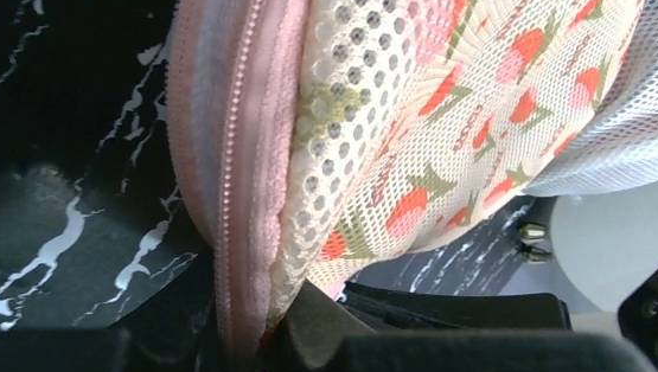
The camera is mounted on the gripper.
**Question:** how far away is the spot at (88, 228) from the camera in this shot
No need to be exact. Write numbers in words.
**Answer:** six inches

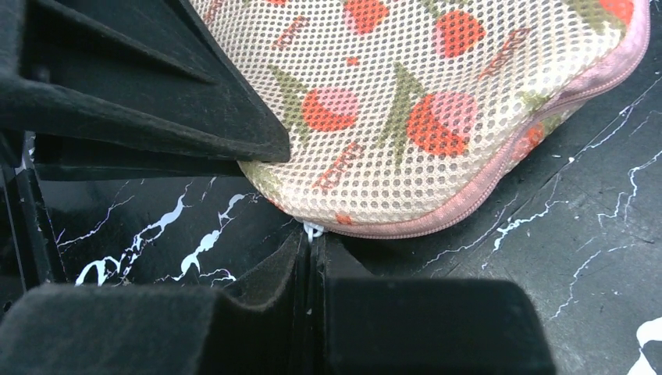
**Question:** how far away is the spot at (645, 263) from the camera in this shot
No need to be exact. Write numbers in words.
**Answer:** five inches

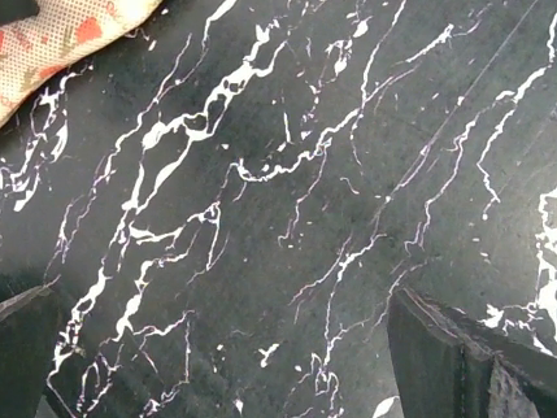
**Question:** how far away is the spot at (351, 73) from the camera in this shot
No need to be exact. Write numbers in words.
**Answer:** twelve inches

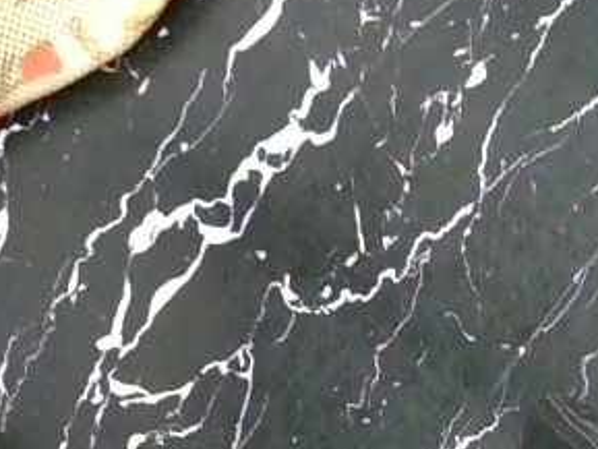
**Question:** how far away is the spot at (567, 176) from the camera in this shot
No need to be exact. Write numbers in words.
**Answer:** eleven inches

